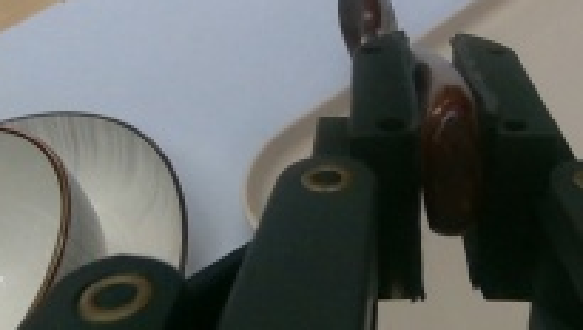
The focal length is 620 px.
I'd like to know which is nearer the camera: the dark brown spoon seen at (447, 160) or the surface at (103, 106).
The dark brown spoon seen at (447, 160).
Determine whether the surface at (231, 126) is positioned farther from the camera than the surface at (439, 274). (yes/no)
Yes.
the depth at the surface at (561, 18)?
About 28.0 centimeters.
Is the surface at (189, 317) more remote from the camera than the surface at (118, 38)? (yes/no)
No.
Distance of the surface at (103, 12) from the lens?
About 39.8 centimeters.
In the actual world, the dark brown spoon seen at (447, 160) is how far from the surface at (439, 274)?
About 14.7 centimeters.
